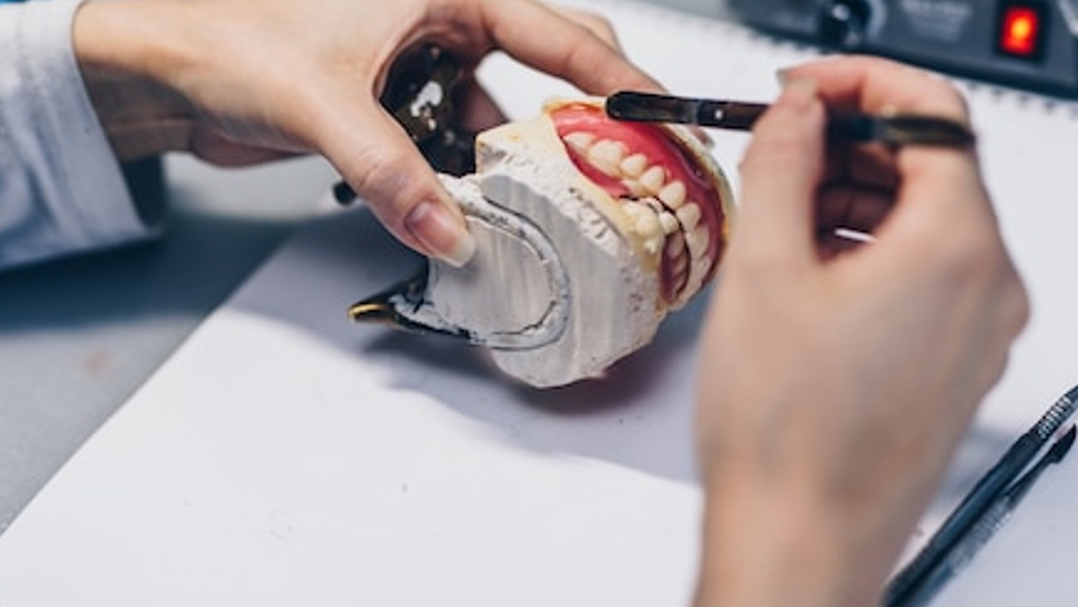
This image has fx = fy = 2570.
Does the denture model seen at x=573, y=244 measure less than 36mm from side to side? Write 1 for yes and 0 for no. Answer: 0
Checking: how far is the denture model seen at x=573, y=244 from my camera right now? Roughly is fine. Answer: 69cm
